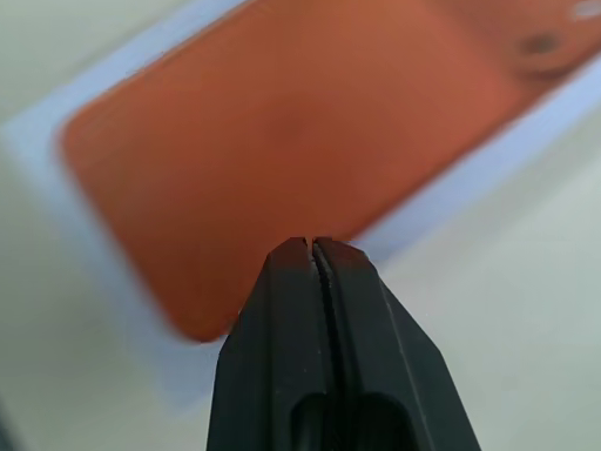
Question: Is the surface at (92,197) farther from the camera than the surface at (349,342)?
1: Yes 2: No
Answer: 1: Yes

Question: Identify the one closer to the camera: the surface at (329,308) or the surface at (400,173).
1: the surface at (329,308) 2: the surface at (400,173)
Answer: 1: the surface at (329,308)

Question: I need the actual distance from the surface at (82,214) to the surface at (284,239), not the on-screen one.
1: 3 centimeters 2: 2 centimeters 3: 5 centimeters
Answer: 3: 5 centimeters

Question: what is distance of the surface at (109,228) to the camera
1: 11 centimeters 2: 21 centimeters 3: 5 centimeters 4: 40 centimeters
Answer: 1: 11 centimeters

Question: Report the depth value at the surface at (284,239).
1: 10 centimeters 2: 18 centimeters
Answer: 1: 10 centimeters

